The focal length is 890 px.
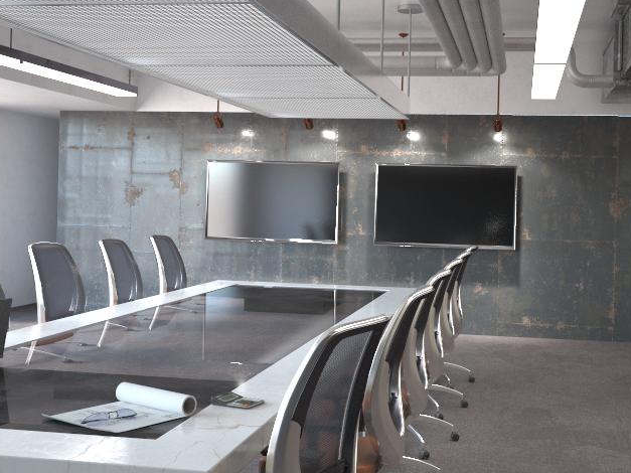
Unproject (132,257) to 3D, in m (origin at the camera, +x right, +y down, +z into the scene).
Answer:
(-1.46, 0.16, 7.27)

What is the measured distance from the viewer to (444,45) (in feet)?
23.7

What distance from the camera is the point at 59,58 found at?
30.4 feet

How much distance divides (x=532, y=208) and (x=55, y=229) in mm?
6869

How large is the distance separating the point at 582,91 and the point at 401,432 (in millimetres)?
7086

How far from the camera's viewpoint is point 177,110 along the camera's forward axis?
10.9 m

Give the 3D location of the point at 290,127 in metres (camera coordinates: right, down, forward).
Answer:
(-0.30, -1.30, 10.64)

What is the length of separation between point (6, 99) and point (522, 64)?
5.80 meters

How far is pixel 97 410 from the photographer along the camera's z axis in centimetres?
322

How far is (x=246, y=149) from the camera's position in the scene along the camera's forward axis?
10770 mm

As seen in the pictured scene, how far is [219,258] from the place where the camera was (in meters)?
10.9

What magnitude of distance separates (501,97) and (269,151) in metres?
2.82

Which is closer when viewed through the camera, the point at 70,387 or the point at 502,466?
the point at 70,387

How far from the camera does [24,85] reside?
8.74m

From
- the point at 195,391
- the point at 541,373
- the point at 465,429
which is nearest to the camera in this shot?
the point at 195,391

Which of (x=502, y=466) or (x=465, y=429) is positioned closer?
(x=502, y=466)

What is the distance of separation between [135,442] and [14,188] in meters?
9.84

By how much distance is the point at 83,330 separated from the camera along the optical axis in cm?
510

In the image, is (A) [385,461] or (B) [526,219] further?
(B) [526,219]

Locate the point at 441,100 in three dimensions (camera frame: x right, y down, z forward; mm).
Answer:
(1457, -1579, 10215)

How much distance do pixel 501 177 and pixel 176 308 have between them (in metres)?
5.00

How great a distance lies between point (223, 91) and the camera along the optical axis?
22.2 ft

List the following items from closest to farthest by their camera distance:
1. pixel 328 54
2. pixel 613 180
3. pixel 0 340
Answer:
1. pixel 0 340
2. pixel 328 54
3. pixel 613 180
